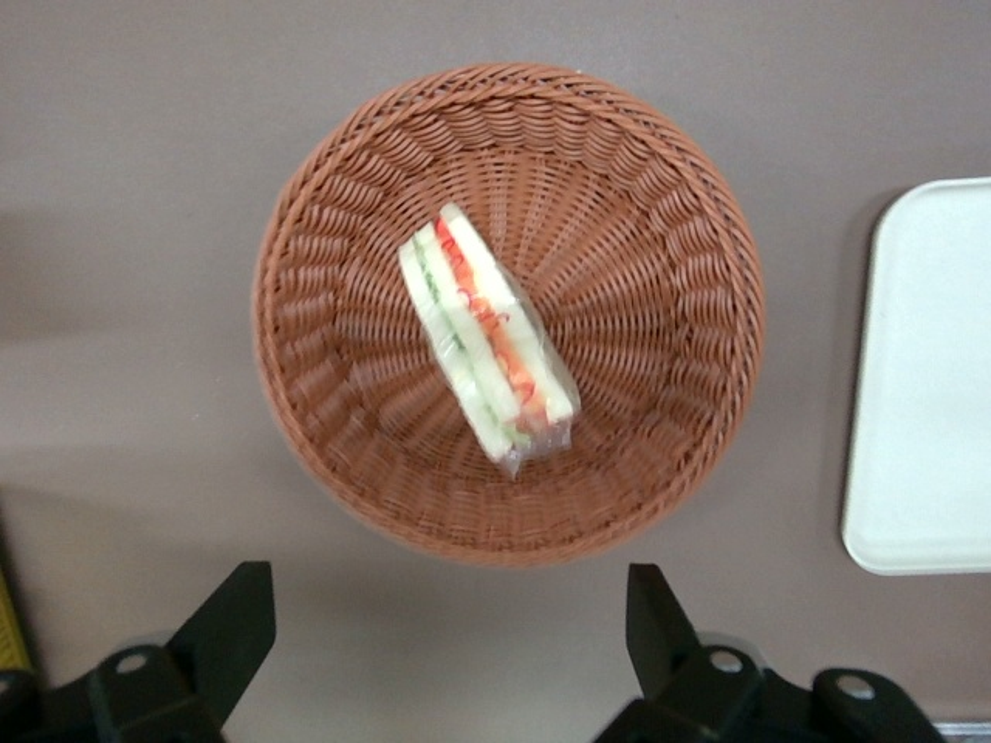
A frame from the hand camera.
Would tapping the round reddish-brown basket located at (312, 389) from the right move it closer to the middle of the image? No.
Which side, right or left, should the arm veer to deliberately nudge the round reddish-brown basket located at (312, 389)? Left.
